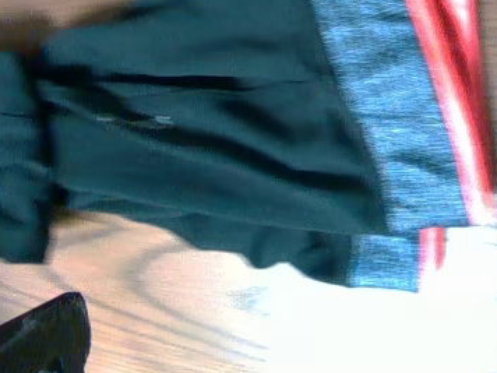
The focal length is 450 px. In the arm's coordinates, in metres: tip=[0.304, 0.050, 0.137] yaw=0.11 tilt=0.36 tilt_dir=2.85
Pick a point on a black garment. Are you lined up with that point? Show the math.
Black garment: pixel (183, 120)
Where the gripper would land: (404, 164)
Error right in the picture: about -0.119 m
Error up in the picture: about 0.014 m
Picture right, in the arm's axes = (cos(yaw), sin(yaw)) = (cos(0.11), sin(0.11)) = (0.994, 0.110)
Picture up, in the arm's axes = (-sin(yaw), cos(yaw)) = (-0.110, 0.994)
Move = error right * picture right + error up * picture up = -0.119 * (0.994, 0.110) + 0.014 * (-0.110, 0.994) = (-0.120, 0.001) m
New position = tip + move = (0.304, 0.050) + (-0.120, 0.001) = (0.184, 0.051) m
Length of the move = sqrt((-0.120)^2 + 0.001^2) = 0.120 m
Lined up (within 0.02 m)? 0.120 >= 0.02, so no
